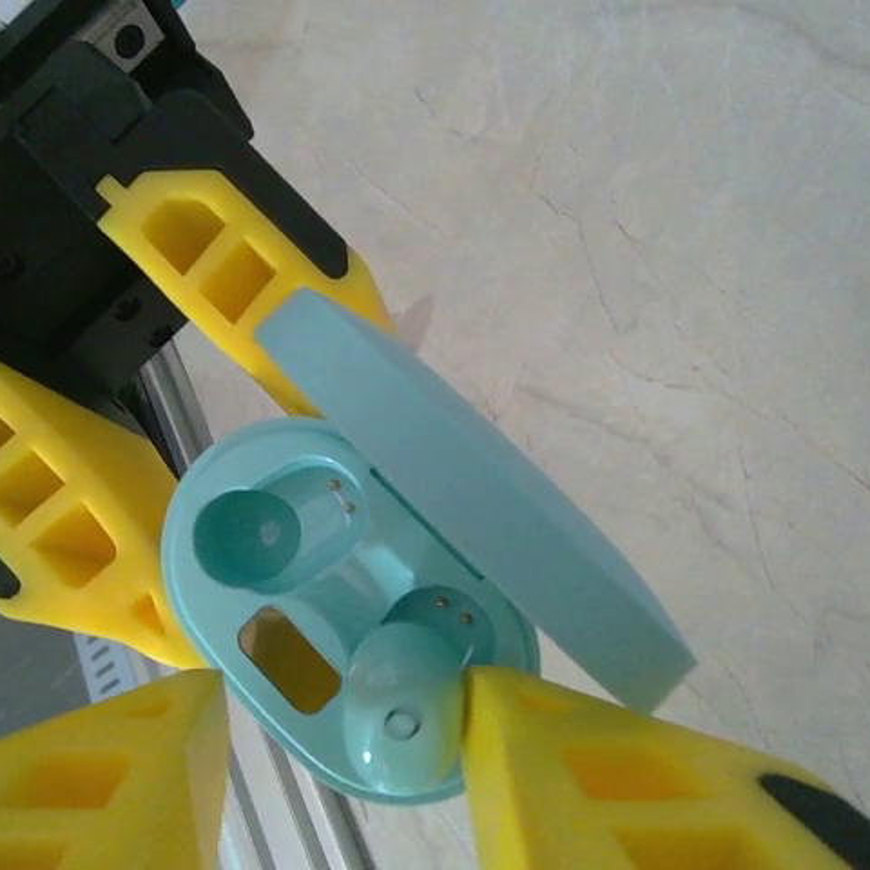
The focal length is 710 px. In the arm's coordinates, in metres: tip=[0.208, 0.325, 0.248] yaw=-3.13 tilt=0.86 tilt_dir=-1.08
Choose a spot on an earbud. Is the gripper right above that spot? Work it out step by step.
Earbud: pixel (405, 698)
Going straight down, the gripper lands at: (343, 706)
Gap right in the picture ≈ 0.010 m
Gap up in the picture ≈ 0.002 m
Picture right, in the arm's axes = (cos(yaw), sin(yaw)) = (cos(-3.13), sin(-3.13)) = (-1.000, -0.012)
Picture up, in the arm's axes = (-sin(yaw), cos(yaw)) = (0.012, -1.000)
Move = gap right × picture right + gap up × picture up = 0.010 × (-1.000, -0.012) + 0.002 × (0.012, -1.000) = (-0.010, -0.002) m
Goal = tip + move = (0.208, 0.325) + (-0.010, -0.002) = (0.198, 0.323) m
Length of the move = √((-0.010)² + (-0.002)²) = 0.010 m
Lined up (within 0.02 m)? 0.010 < 0.02, so yes
